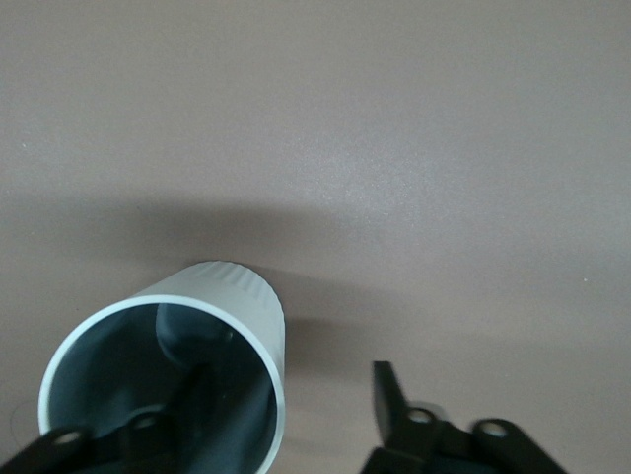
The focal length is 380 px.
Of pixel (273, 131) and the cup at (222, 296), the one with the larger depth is pixel (273, 131).
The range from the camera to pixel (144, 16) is 20.0 centimeters.
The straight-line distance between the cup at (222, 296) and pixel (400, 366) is 12.5 centimeters.
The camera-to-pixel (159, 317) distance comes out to 21.1 centimeters.
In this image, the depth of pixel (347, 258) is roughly 21.7 centimeters.
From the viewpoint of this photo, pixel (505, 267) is 22.2 centimeters away.
